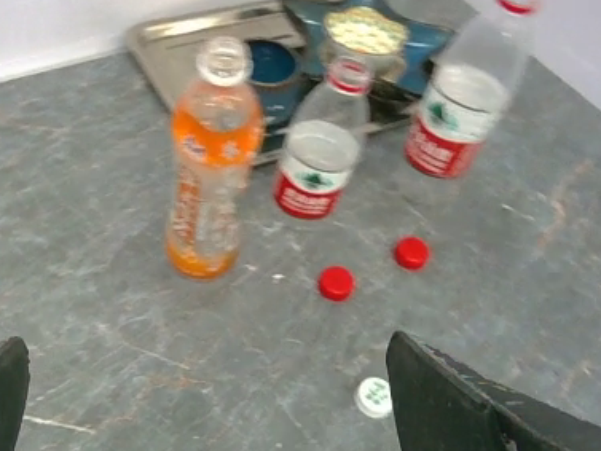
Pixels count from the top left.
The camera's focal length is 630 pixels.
Prompt: To swap the places of the red cap seen at (335,281) and the orange-liquid bottle seen at (217,117), which way in the image must the orange-liquid bottle seen at (217,117) move, right or left?
A. left B. right
Response: B. right

Prompt: If this photo were mirrored left-to-right, would the red cap seen at (335,281) appear on the left or right of the orange-liquid bottle seen at (217,117)?
A. right B. left
Response: B. left

